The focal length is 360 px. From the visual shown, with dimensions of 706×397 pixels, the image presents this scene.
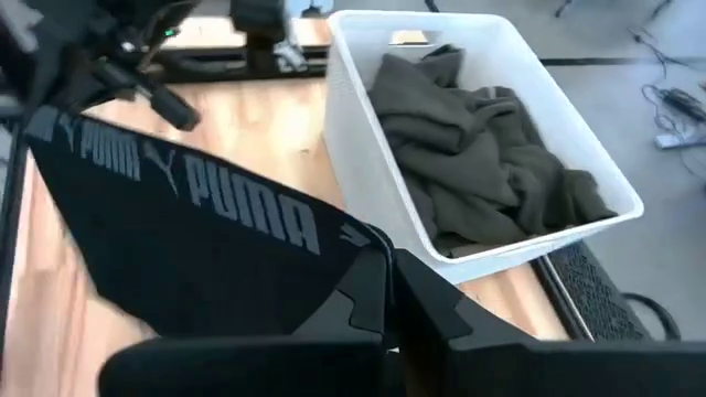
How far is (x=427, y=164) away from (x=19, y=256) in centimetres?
52.5

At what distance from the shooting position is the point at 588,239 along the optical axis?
1.608m

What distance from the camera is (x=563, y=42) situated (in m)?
2.390

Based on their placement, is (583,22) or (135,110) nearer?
(135,110)

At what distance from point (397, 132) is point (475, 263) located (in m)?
0.185

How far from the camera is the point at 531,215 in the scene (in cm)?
44.8

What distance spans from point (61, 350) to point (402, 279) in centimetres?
49.8

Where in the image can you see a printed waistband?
[200, 192]

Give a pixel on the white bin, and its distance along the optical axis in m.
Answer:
[375, 165], 0.431 m

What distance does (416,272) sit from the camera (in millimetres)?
85

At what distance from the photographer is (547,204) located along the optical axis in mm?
456

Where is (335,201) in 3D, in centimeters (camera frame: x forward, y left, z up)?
(58.6, 2.9, -0.1)

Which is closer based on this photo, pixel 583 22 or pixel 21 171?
pixel 21 171

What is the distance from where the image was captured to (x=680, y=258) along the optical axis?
168.0 centimetres

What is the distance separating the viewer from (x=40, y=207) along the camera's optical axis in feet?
1.571

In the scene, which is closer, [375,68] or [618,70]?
[375,68]

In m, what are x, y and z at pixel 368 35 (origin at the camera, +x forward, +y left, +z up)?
(0.507, -0.022, 0.235)

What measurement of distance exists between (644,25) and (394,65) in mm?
3397

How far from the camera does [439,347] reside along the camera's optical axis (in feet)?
0.202
